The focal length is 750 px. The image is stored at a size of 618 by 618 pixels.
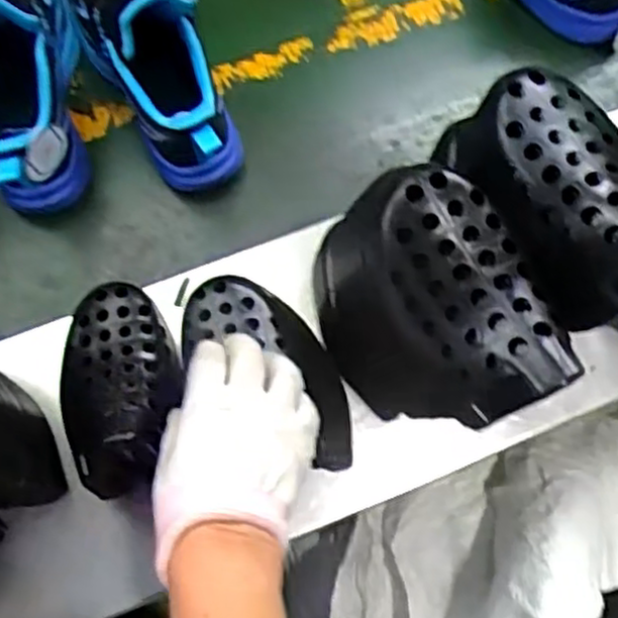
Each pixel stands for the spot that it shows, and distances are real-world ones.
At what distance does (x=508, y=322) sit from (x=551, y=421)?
24.2 centimetres

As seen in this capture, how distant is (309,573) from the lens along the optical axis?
3.590 ft

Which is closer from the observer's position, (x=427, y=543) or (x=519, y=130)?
(x=519, y=130)

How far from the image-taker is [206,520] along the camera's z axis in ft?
1.24

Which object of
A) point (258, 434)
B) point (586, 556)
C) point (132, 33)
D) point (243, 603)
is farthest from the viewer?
point (586, 556)

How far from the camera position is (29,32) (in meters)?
0.62

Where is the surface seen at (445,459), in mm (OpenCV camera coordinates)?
(109, 120, 605)

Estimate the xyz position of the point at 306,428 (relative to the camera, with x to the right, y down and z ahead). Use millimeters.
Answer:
(-1, 69, 436)

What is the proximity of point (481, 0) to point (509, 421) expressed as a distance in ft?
1.44

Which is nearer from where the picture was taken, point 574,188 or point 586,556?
point 574,188

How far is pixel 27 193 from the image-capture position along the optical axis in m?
0.66

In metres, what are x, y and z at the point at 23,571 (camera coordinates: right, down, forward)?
(-0.219, 0.201, 0.588)

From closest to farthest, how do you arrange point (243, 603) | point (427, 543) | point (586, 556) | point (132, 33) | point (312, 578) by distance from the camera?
point (243, 603)
point (132, 33)
point (586, 556)
point (427, 543)
point (312, 578)

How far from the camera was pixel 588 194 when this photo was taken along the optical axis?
1.377ft

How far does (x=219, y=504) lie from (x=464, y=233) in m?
0.20

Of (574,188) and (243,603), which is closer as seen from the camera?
(243,603)

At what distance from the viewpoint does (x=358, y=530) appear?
893mm

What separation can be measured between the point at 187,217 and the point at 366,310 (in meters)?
0.21

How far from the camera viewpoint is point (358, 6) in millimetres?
776

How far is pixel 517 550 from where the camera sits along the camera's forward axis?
757 millimetres

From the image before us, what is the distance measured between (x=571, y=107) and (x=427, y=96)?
320 mm

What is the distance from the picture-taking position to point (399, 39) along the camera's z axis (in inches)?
29.89

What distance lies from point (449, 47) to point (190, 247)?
13.29 inches
